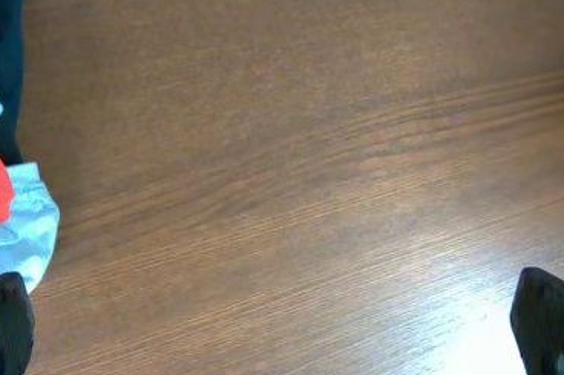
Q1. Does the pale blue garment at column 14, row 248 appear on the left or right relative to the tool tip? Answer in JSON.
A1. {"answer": "left"}

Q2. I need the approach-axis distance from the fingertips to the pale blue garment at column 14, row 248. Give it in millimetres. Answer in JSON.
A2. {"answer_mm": 137}

